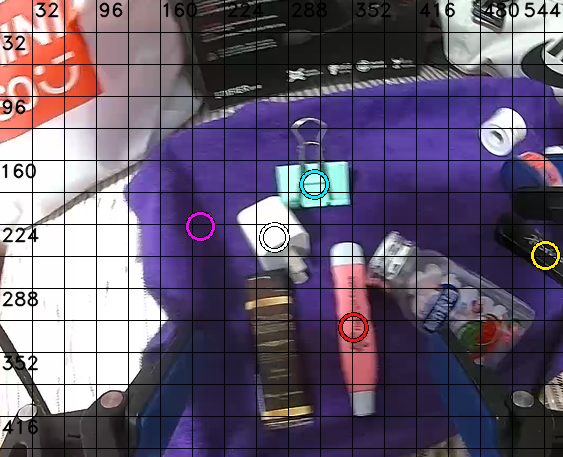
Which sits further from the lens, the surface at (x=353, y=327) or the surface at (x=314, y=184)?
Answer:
surface at (x=314, y=184)
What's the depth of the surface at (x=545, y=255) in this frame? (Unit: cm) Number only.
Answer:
15.0
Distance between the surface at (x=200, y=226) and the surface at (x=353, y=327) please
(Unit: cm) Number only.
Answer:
10.3
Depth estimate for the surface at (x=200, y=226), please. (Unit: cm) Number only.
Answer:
18.9
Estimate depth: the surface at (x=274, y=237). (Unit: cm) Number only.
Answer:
16.3
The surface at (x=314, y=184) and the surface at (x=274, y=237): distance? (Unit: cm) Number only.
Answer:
5.0
